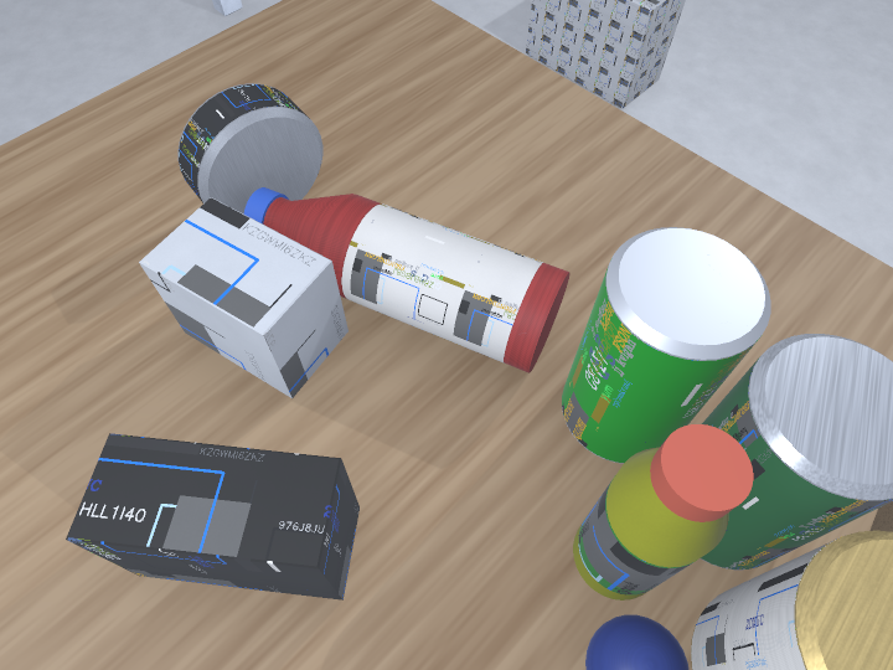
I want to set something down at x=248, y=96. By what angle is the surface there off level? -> Approx. 13 deg.
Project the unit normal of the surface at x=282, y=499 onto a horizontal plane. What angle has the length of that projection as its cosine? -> Approx. 90 deg.
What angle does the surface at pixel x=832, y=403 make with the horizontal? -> Approx. 0 deg.
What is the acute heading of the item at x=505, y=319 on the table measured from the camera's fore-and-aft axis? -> Approx. 65 deg.
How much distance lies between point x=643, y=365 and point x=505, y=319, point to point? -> Approx. 3.5 inches.
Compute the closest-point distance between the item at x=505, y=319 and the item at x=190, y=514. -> Approx. 3.9 inches.
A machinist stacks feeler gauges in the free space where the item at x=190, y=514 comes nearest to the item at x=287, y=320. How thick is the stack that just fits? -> Approx. 2.2 inches.
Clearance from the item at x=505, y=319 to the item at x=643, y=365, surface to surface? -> Approx. 0.8 inches.
